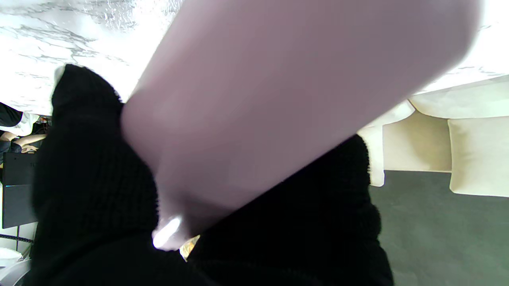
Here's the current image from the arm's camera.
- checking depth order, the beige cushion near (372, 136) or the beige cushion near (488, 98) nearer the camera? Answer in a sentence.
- Of the two, the beige cushion near (372, 136) and the beige cushion near (488, 98), the one nearest the camera is the beige cushion near (488, 98).
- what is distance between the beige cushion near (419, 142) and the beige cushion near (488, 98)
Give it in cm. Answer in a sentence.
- The 3D distance between the beige cushion near (419, 142) and the beige cushion near (488, 98) comes to 13.2 cm.
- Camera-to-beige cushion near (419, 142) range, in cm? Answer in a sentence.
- From the look of it, the beige cushion near (419, 142) is 47.4 cm from the camera.
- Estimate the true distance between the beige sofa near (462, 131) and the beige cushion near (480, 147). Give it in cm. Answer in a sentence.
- The beige cushion near (480, 147) lies at a distance from the beige sofa near (462, 131) of about 3.9 cm.
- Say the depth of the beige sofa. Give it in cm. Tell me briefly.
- The camera depth at the beige sofa is 41.5 cm.
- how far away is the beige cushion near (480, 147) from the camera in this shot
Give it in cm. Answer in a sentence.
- From where the picture was taken, the beige cushion near (480, 147) is about 39.5 cm away.
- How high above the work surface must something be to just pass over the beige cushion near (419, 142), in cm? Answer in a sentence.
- The top of the beige cushion near (419, 142) is 11.1 cm above the work surface.
